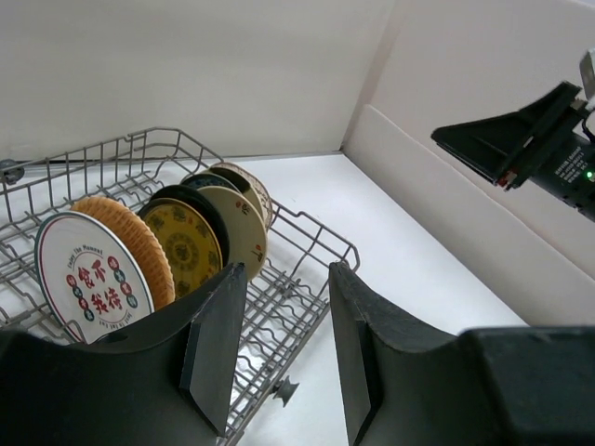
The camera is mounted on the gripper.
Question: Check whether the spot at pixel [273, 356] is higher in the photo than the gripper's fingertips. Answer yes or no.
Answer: No.

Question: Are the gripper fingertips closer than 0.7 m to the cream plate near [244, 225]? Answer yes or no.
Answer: Yes.

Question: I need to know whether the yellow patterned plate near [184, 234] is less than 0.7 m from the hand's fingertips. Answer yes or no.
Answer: Yes.

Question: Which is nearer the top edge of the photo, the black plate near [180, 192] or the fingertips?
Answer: The black plate near [180, 192] is nearer the top of the photo than the fingertips.

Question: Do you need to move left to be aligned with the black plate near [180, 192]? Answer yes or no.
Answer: Yes.

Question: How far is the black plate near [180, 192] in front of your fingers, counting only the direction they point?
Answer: 0.259 m ahead.

